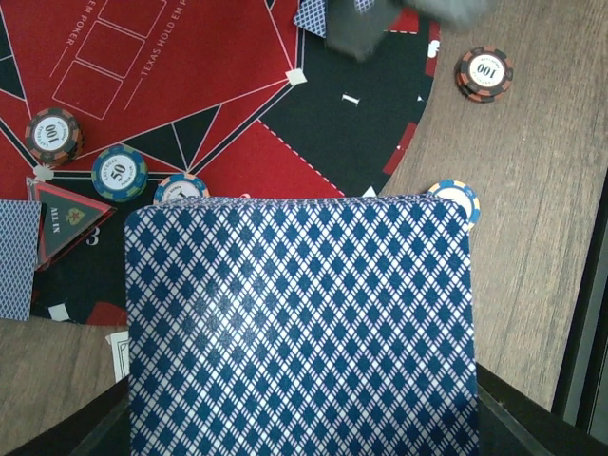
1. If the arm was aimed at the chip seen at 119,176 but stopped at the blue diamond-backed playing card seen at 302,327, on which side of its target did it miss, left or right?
right
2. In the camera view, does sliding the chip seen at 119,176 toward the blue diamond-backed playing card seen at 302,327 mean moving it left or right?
right
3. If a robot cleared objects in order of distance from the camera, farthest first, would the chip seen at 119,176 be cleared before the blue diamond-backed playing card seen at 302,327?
yes
